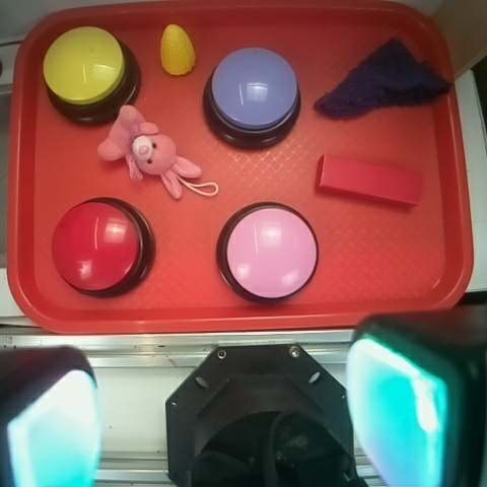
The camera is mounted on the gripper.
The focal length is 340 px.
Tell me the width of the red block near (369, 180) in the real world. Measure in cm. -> I'd put it at 3 centimeters.
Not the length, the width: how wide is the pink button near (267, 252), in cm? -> About 8 centimeters.
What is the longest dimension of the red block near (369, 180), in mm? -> around 98 millimeters
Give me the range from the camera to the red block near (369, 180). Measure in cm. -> That's 30 centimeters.
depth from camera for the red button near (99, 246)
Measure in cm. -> Its depth is about 27 centimeters.
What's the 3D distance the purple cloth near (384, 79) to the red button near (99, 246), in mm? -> Best guess: 294 millimeters.
